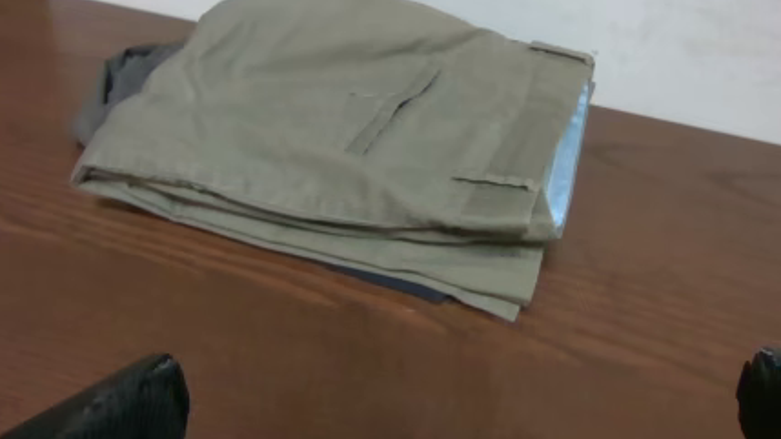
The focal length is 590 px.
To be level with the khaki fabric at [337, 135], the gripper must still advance 265 mm.
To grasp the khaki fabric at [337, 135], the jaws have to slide left.
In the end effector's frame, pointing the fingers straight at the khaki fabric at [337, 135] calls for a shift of 77 mm left and 66 mm down.
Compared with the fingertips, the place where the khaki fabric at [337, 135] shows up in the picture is higher.
